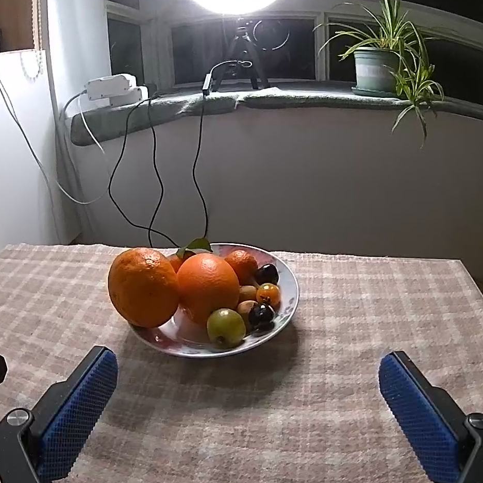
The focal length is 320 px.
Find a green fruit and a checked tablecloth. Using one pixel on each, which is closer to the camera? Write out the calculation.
Green fruit: pixel (225, 327), depth ≈ 26.1 cm
Checked tablecloth: pixel (269, 451), depth ≈ 20.4 cm
Compare the depths: 20.4 < 26.1
Answer: checked tablecloth
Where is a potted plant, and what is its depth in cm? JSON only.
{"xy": [372, 64], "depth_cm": 54.4}
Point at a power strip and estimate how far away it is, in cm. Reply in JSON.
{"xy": [113, 87], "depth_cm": 60.6}
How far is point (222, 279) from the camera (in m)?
0.29
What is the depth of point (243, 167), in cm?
65.9
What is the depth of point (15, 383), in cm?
24.9
